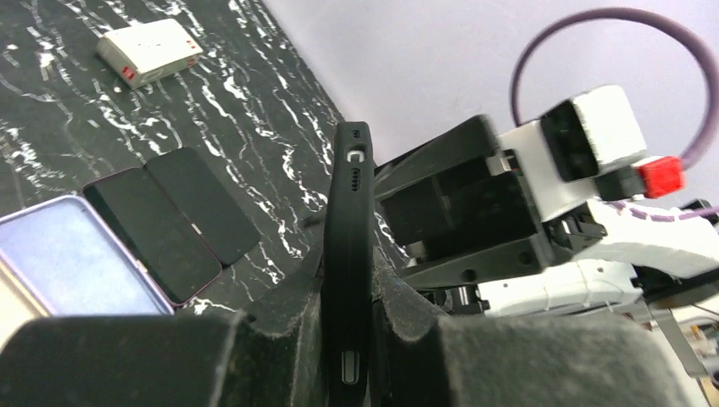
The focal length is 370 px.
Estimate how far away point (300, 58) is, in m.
0.740
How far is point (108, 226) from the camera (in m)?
0.342
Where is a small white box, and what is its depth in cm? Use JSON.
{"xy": [151, 50], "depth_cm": 42.9}
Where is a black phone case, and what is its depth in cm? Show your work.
Position in the image: (183, 175)
Endpoints: (165, 153), (245, 253)
Apparent span = sqrt((245 - 165)^2 + (253 - 153)^2) = 128 px
Actual span ≈ 14.8 cm
Distance from the camera = focal length * actual span / apparent span = 370 * 14.8 / 128 = 42.8 cm
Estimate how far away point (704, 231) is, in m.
0.387
